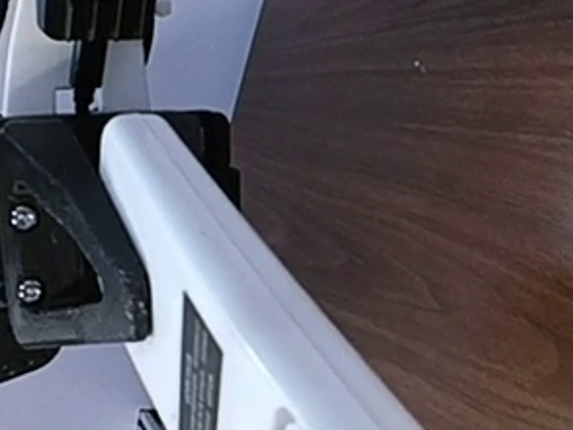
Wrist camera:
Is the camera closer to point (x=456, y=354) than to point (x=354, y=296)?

Yes.

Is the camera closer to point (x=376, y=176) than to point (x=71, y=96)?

No.

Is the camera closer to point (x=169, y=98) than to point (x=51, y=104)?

No.

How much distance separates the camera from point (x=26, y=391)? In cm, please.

68.4

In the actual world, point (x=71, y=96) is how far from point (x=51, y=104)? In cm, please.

0.7

